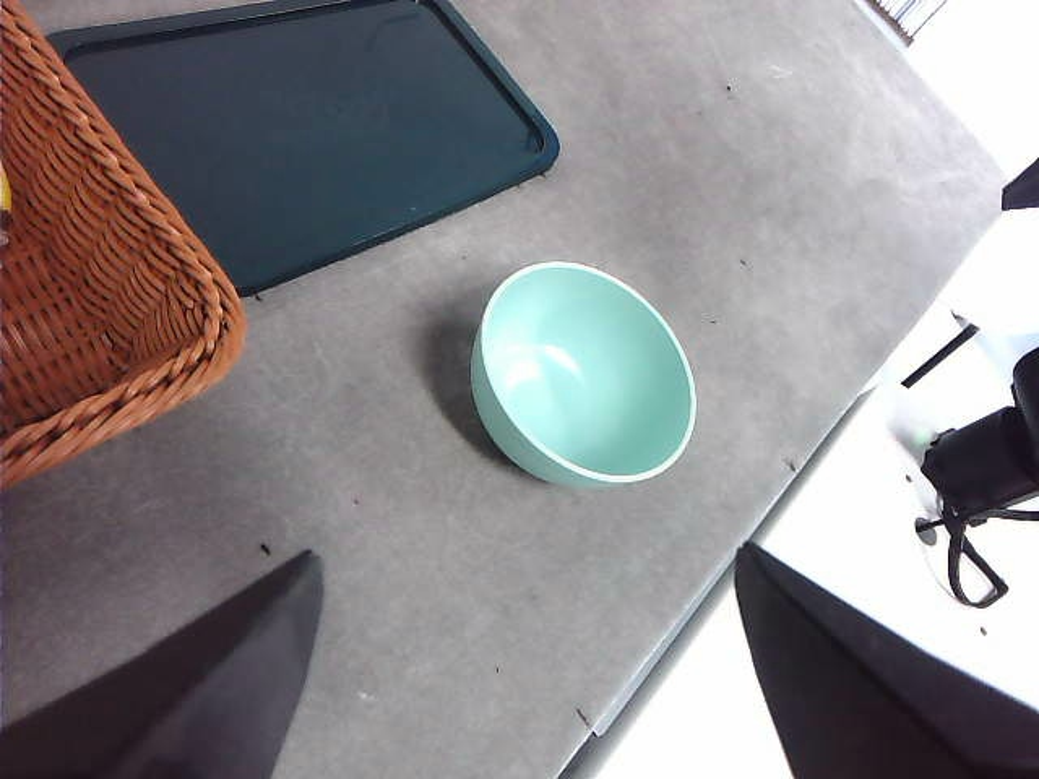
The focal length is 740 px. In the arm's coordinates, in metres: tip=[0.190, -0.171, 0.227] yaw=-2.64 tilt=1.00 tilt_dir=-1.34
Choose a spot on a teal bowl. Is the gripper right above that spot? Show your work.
Teal bowl: pixel (583, 375)
Spot straight below the gripper: (324, 745)
Offset right in the picture ~ 0.113 m
Offset up in the picture ~ 0.194 m
Picture right, in the arm's axes = (cos(yaw), sin(yaw)) = (cos(-2.64), sin(-2.64)) = (-0.877, -0.481)
Picture up, in the arm's axes = (-sin(yaw), cos(yaw)) = (0.481, -0.877)
Move = offset right * picture right + offset up * picture up = 0.113 * (-0.877, -0.481) + 0.194 * (0.481, -0.877) = (-0.006, -0.224) m
New position = tip + move = (0.190, -0.171) + (-0.006, -0.224) = (0.184, -0.395) m
Length of the move = sqrt((-0.006)**2 + (-0.224)**2) = 0.224 m
Lined up (within 0.02 m)? 0.224 >= 0.02, so no
